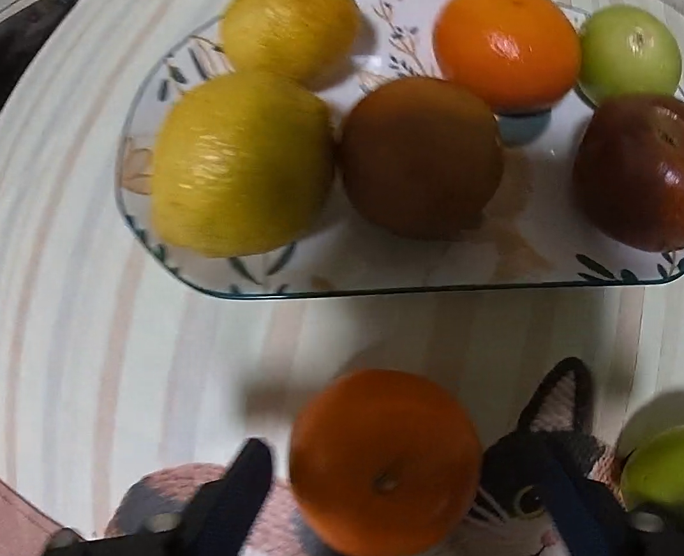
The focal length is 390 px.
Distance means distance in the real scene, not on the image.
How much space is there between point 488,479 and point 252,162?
14.2cm

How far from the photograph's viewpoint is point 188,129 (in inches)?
3.93

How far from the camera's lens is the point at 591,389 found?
13.7 centimetres

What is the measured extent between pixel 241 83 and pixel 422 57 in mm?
107

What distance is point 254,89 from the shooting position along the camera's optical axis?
102 millimetres

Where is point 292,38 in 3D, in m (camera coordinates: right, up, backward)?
(-0.021, 0.089, -0.126)

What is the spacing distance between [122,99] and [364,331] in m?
0.20

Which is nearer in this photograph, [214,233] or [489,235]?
[214,233]

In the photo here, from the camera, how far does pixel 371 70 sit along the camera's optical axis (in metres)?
0.17

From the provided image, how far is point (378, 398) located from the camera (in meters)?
0.11

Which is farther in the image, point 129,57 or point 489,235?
point 129,57

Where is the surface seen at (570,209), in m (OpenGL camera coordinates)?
(0.096, 0.033, -0.146)

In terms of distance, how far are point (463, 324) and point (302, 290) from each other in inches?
2.58

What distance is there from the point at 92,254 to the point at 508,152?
0.20 m

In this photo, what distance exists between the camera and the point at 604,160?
112mm

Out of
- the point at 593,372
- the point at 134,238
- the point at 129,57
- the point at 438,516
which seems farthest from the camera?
the point at 129,57

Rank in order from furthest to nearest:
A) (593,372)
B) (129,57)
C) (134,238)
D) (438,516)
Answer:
1. (129,57)
2. (134,238)
3. (593,372)
4. (438,516)

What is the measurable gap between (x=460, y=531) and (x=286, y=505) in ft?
0.24

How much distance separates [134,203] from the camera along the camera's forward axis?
0.465 ft

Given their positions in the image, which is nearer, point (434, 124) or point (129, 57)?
point (434, 124)

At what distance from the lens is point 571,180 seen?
149mm

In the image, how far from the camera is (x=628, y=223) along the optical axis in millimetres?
114

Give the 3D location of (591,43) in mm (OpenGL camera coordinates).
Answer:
(99, 106, -121)
